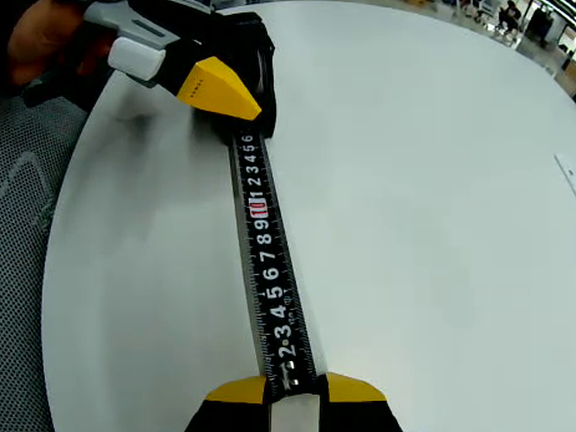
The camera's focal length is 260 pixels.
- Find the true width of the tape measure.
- 2.3 centimetres
